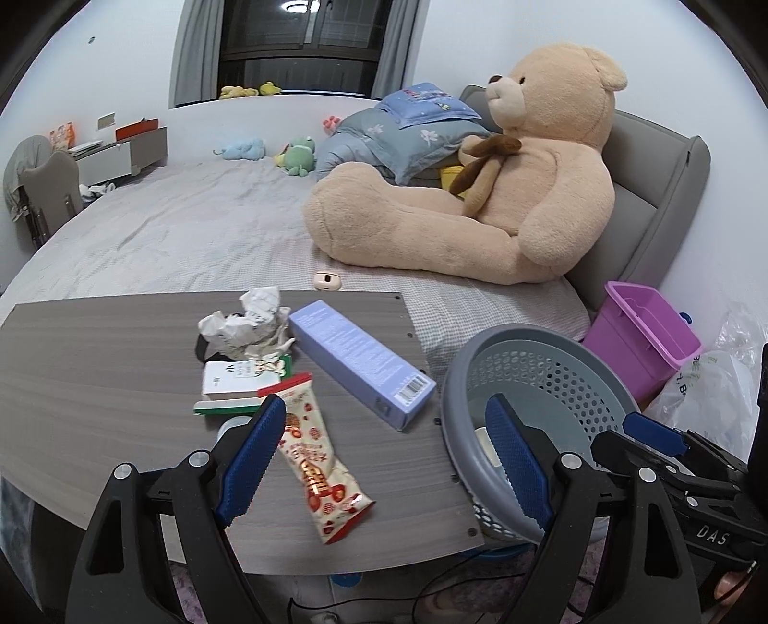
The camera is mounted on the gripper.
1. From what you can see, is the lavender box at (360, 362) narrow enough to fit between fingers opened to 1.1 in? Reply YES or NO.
NO
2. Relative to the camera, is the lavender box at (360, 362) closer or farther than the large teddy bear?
closer
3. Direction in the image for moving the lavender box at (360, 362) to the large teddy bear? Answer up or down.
up
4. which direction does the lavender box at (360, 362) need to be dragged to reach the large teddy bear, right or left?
right
